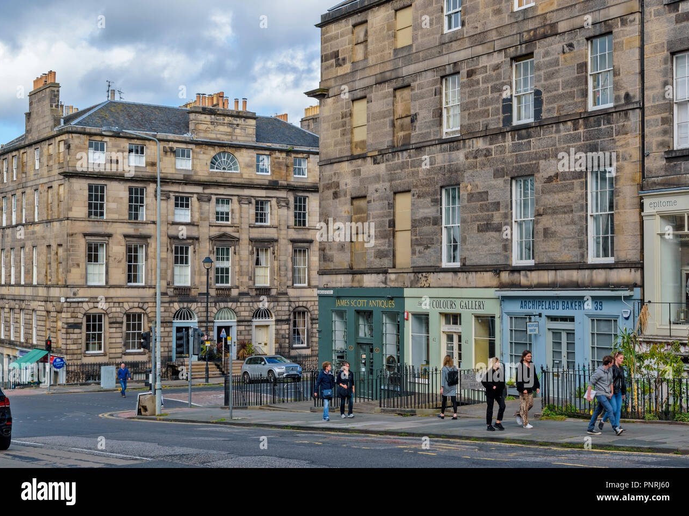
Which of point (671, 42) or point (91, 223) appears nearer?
point (671, 42)

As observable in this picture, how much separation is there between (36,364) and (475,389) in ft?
136

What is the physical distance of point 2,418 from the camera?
17.4 metres

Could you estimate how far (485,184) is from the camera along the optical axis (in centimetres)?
2850

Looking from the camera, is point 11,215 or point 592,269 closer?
point 592,269

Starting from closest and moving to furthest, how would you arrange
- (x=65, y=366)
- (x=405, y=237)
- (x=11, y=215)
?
(x=405, y=237)
(x=65, y=366)
(x=11, y=215)

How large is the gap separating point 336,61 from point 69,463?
23.6 metres

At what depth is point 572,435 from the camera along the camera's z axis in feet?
59.6

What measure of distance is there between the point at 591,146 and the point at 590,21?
375 cm

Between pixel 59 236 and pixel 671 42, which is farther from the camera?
pixel 59 236

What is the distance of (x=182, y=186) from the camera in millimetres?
58261

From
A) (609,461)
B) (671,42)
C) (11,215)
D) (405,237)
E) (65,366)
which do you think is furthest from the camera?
(11,215)

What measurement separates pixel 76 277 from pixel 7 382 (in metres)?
13.6

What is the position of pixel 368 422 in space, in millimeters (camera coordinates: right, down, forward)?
(675, 4682, 23749)

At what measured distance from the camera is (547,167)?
2646cm

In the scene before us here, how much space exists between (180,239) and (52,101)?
523 inches

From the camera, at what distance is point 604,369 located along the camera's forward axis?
17.8 meters

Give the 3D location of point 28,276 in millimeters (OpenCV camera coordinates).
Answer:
(-23119, 1365, 61366)

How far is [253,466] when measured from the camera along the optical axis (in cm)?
1431

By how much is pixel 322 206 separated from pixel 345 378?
38.2 feet

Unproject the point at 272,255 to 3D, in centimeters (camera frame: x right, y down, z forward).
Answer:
(-529, -18, 6113)

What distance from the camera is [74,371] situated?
2129 inches
